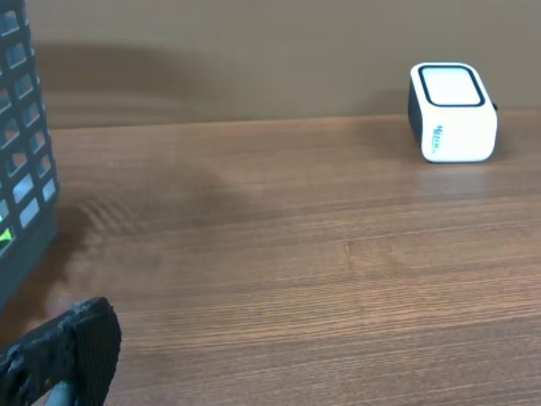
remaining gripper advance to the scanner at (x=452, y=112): 40.8 cm.
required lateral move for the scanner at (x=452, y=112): Right.
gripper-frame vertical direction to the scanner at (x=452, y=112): Down.
